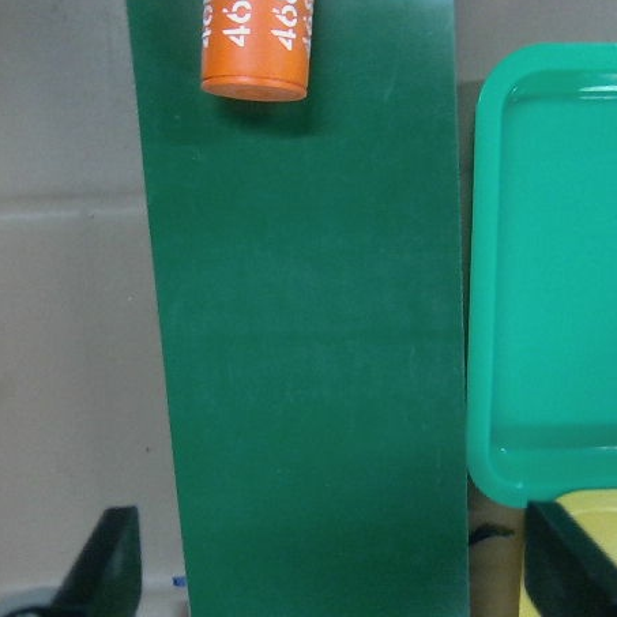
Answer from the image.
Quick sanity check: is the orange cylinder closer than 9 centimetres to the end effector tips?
no
